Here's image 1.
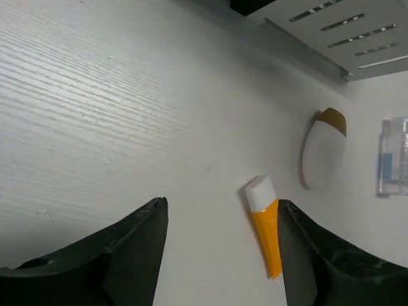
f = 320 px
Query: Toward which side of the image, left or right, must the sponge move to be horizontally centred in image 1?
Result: Left.
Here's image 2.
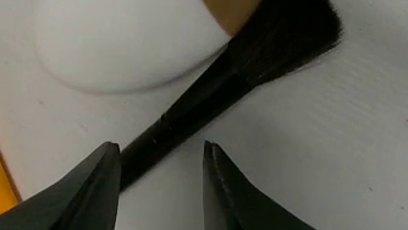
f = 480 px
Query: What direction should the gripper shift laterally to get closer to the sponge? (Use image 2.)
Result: Left.
